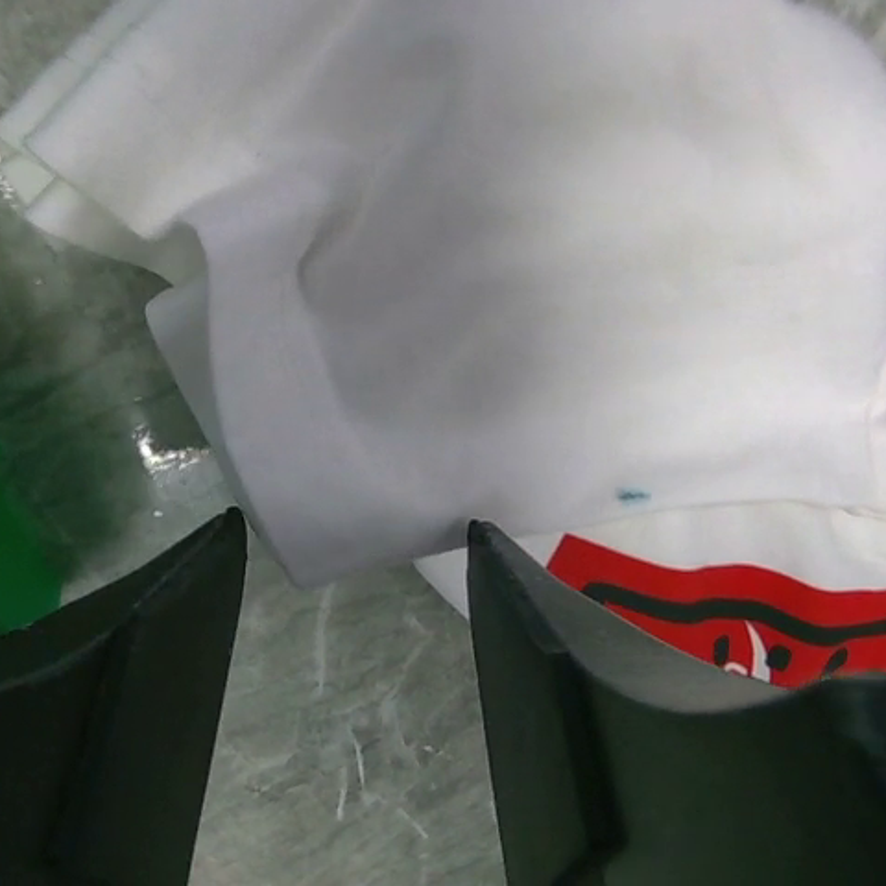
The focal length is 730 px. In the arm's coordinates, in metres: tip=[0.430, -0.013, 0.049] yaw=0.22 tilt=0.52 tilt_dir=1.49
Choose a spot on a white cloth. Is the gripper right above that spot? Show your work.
White cloth: pixel (552, 275)
Spot straight below the gripper: (354, 533)
Gap right in the image ≈ 0.035 m
Gap up in the image ≈ 0.053 m
Image right, in the arm's axes = (cos(yaw), sin(yaw)) = (cos(0.22), sin(0.22)) = (0.976, 0.218)
Image up, in the arm's axes = (-sin(yaw), cos(yaw)) = (-0.218, 0.976)
Move = gap right × image right + gap up × image up = 0.035 × (0.976, 0.218) + 0.053 × (-0.218, 0.976) = (0.023, 0.059) m
Target = tip + move = (0.430, -0.013) + (0.023, 0.059) = (0.453, 0.046) m
Distance to move = √(0.023² + 0.059²) = 0.063 m
Lined up (within 0.02 m)? 0.063 ≥ 0.02, so no
